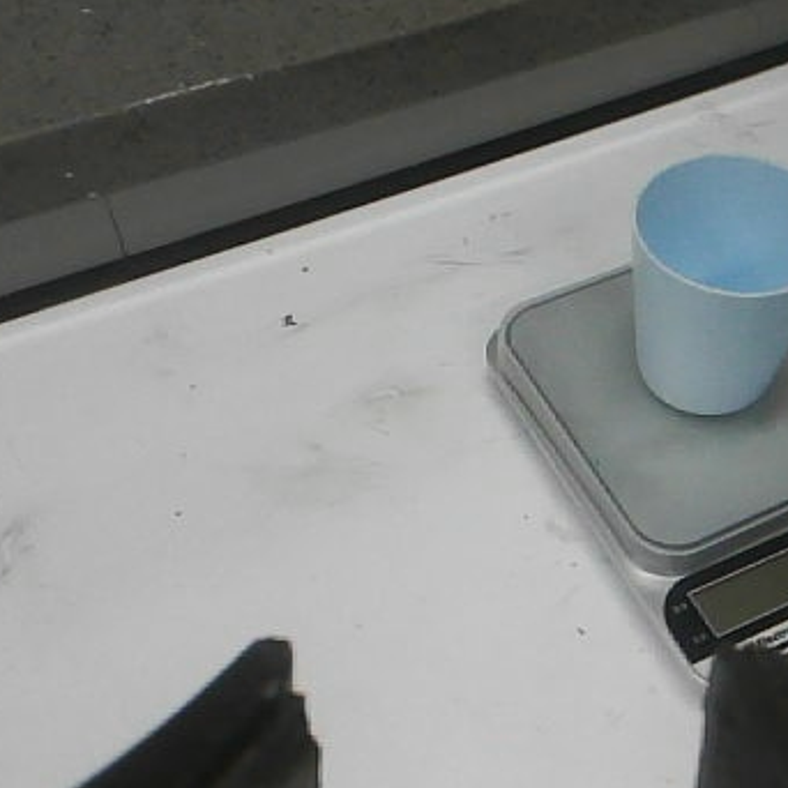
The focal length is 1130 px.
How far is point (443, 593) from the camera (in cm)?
45.4
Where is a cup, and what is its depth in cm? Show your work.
Position in the image: (736, 231)
Endpoints: (736, 157), (736, 411)
Size in pixels = 411 − 157 = 254 px
Physical size ≈ 9.8 cm
Distance from the camera = focal length × physical size ÷ size in pixels = 1130 × 9.8 ÷ 254 = 43.6 cm
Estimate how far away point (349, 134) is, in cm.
56.0
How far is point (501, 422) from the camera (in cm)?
50.8
